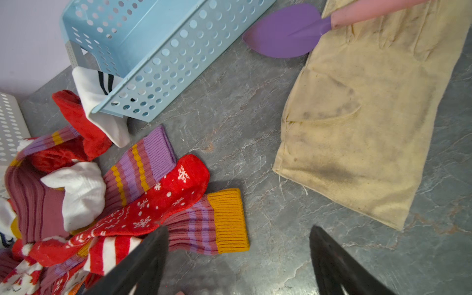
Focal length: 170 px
1. Suppose you tipped the photo onto its side so its top edge faced right. Which of the pink handle seen at (362, 10) or the white sock seen at (79, 178) would sit nearer the left edge?
the white sock
2. Treating the picture as a map oriented with north at the top, which is further south: the beige glove seen at (359, 112) or the white sock seen at (79, 178)?
the white sock
3. Which direction should a lid resting on the pink handle seen at (362, 10) be shifted in the image to cover the white sock seen at (79, 178) instead, left or right?
left
4. If the pink handle seen at (362, 10) were nudged toward the picture's centre line, which way would it travel, right or left?
left
5. Suppose the blue basket seen at (122, 37) gets nudged to the left in the picture; would it end up more centred?
no
6. If motion from the beige glove seen at (359, 112)'s position to the white sock seen at (79, 178)'s position continued one more equal step, would it end up to the left or right of the white sock seen at (79, 178)?
left
